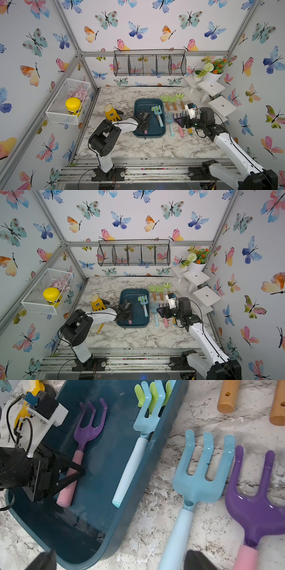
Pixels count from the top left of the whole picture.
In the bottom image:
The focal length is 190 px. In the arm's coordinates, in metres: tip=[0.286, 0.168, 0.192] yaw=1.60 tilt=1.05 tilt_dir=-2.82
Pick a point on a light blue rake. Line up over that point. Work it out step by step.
Light blue rake: at (143, 425)
Going straight down, the gripper lands at: (184, 569)
Offset right in the image ≈ -0.025 m
Offset up in the image ≈ 0.194 m
Image right, in the arm's axes = (cos(yaw), sin(yaw)) = (cos(1.60), sin(1.60)) = (-0.029, 1.000)
Image up, in the arm's axes = (-sin(yaw), cos(yaw)) = (-1.000, -0.029)
Move = offset right · image right + offset up · image up = -0.025 · (-0.029, 1.000) + 0.194 · (-1.000, -0.029) = (-0.193, -0.031) m
New position = tip + move = (0.286, 0.168) + (-0.193, -0.031) = (0.093, 0.137) m
Distance to move = √((-0.193)² + (-0.031)²) = 0.195 m
Lined up to begin with (within 0.02 m)? 0.195 ≥ 0.02, so no
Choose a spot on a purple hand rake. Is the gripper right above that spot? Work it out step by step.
Purple hand rake: at (89, 429)
Going straight down, the gripper lands at: (184, 569)
Offset right in the image ≈ -0.146 m
Offset up in the image ≈ 0.235 m
Image right, in the arm's axes = (cos(yaw), sin(yaw)) = (cos(1.60), sin(1.60)) = (-0.029, 1.000)
Image up, in the arm's axes = (-sin(yaw), cos(yaw)) = (-1.000, -0.029)
Move = offset right · image right + offset up · image up = -0.146 · (-0.029, 1.000) + 0.235 · (-1.000, -0.029) = (-0.231, -0.153) m
New position = tip + move = (0.286, 0.168) + (-0.231, -0.153) = (0.055, 0.015) m
Distance to move = √((-0.231)² + (-0.153)²) = 0.277 m
Lined up (within 0.02 m)? 0.277 ≥ 0.02, so no
